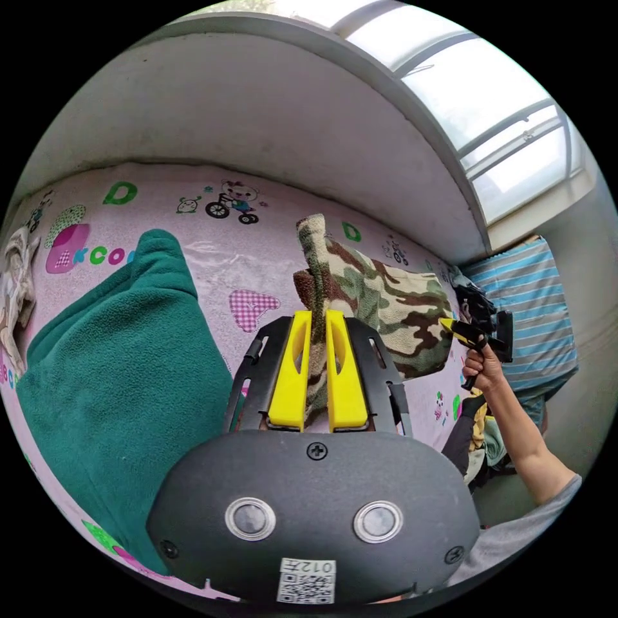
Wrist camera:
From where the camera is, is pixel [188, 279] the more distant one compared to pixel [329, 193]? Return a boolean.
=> False
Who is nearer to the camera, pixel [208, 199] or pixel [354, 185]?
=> pixel [208, 199]
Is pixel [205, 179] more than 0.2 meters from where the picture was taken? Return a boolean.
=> True
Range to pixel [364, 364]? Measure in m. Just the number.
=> 0.084
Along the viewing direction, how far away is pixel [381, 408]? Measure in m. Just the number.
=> 0.065
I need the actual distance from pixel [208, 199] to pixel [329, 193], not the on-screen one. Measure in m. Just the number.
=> 0.505
